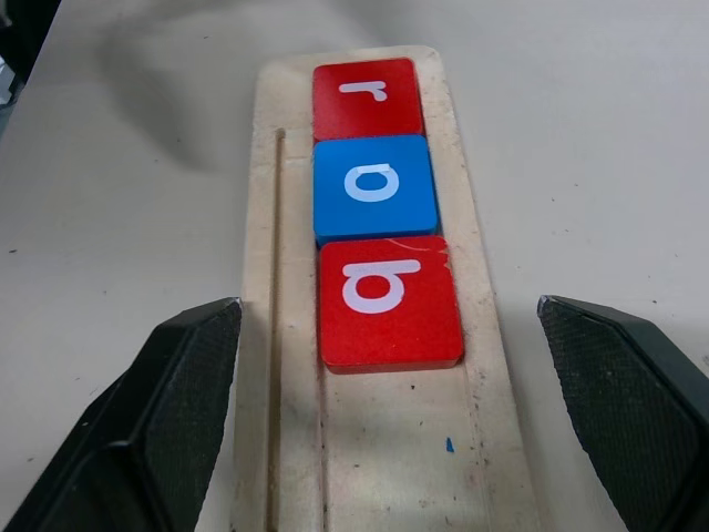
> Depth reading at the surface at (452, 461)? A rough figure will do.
3 inches.
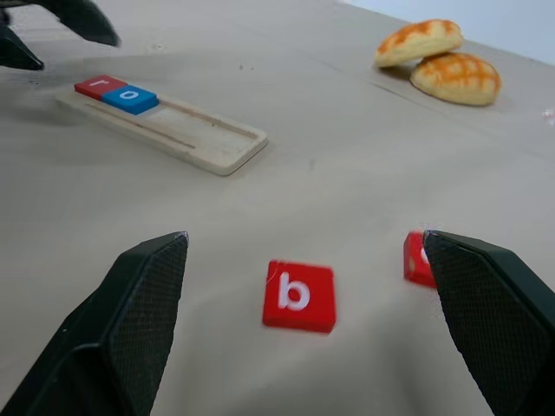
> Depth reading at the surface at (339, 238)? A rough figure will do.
7 inches.
